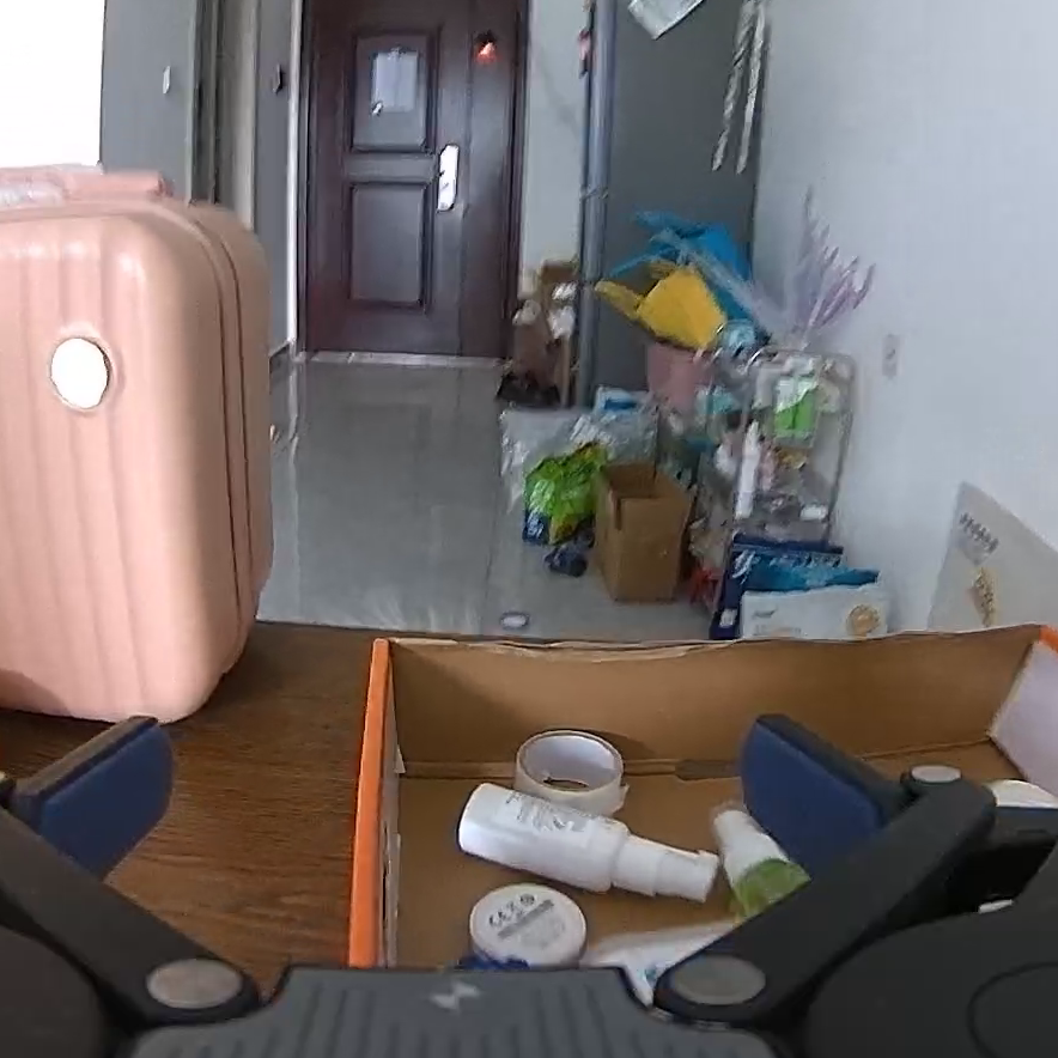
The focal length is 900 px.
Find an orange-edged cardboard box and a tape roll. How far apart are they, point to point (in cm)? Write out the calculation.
Orange-edged cardboard box: pixel (999, 701), depth: about 39.1 cm
Tape roll: pixel (560, 766), depth: about 36.6 cm
Offset across the image: about 23.4 cm
Depth offset = 39.1 - 36.6 = 2.5 cm
Distance = sqrt(offset across the image^2 + depth offset^2) = sqrt(23.4^2 + 2.5^2) = 23.5 cm
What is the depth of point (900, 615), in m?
1.538
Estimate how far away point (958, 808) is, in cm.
8.3
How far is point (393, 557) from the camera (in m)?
2.468
